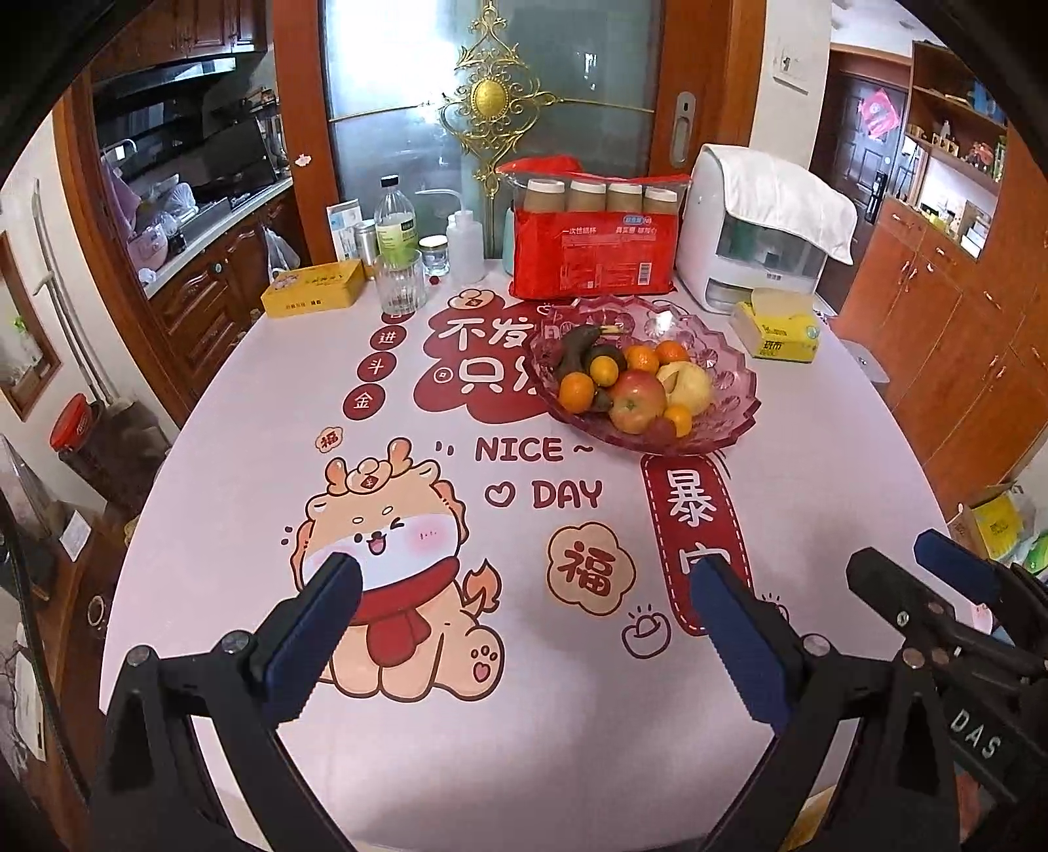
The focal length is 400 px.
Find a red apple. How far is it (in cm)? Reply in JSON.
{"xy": [638, 394], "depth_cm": 40.2}
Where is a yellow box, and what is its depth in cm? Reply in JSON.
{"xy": [333, 285], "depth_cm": 58.3}
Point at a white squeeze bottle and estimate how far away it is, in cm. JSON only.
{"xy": [464, 232], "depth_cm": 58.7}
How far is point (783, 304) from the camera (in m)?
0.518
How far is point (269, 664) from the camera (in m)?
0.061
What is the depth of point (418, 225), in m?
0.629
